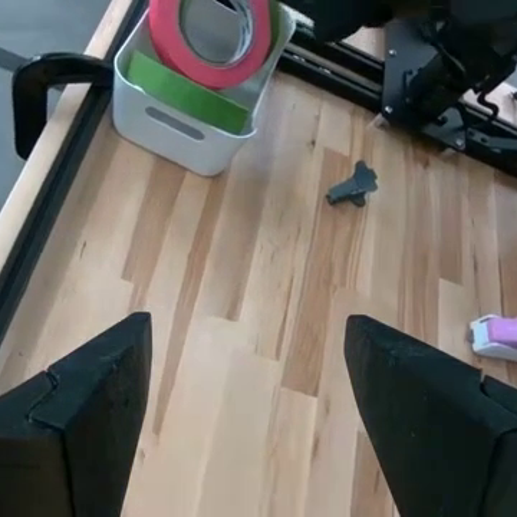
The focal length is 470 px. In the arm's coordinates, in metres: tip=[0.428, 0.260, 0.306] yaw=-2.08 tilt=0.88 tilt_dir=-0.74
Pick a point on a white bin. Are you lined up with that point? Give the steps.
White bin: at (185, 137)
Spot straight below the gripper: (131, 466)
Error right in the image ≈ 0.020 m
Error up in the image ≈ 0.282 m
Image right, in the arm's axes = (cos(yaw), sin(yaw)) = (cos(-2.08), sin(-2.08)) = (-0.487, -0.873)
Image up, in the arm's axes = (-sin(yaw), cos(yaw)) = (0.873, -0.487)
Move = error right × image right + error up × image up = 0.020 × (-0.487, -0.873) + 0.282 × (0.873, -0.487) = (0.236, -0.155) m
Target = tip + move = (0.428, 0.260) + (0.236, -0.155) = (0.664, 0.105) m
Distance to move = √(0.236² + (-0.155)²) = 0.282 m
Lined up (within 0.02 m)? 0.282 ≥ 0.02, so no
